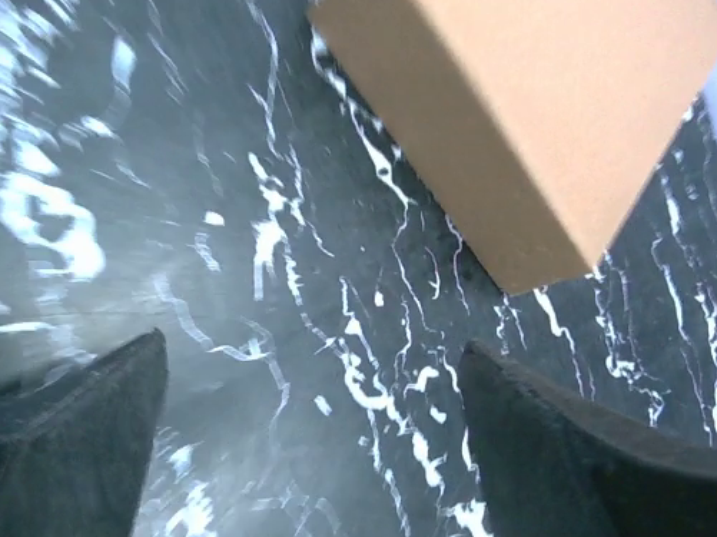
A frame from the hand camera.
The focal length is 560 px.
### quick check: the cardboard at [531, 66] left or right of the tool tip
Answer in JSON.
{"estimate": "right"}

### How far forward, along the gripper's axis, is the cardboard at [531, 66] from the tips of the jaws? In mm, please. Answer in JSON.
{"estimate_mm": 165}

